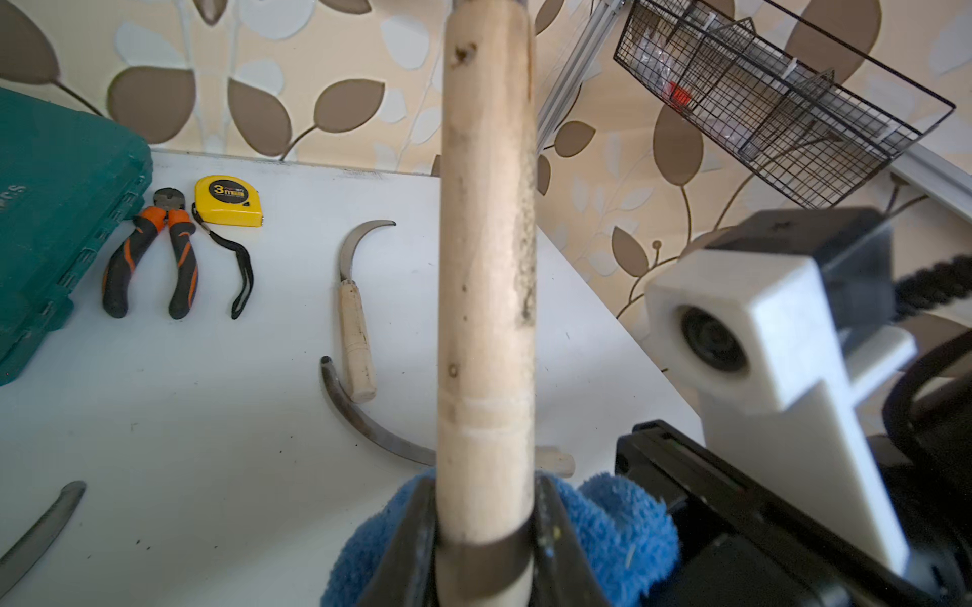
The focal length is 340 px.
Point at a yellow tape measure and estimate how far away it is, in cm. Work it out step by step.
Location: (228, 199)
Opposite edges: (227, 224), (230, 176)
Span in pixels = sqrt((230 - 227)^2 + (224 - 176)^2) = 48 px
Real span ≈ 5.4 cm
Distance = focal length * real span / span in pixels = 340 * 5.4 / 48 = 38.3 cm
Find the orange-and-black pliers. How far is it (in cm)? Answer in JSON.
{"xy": [170, 201], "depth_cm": 33.8}
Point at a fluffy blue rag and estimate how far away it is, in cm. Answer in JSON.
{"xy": [625, 532], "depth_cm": 9.5}
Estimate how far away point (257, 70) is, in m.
0.415
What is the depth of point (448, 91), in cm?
7.2
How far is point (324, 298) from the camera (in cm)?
37.4
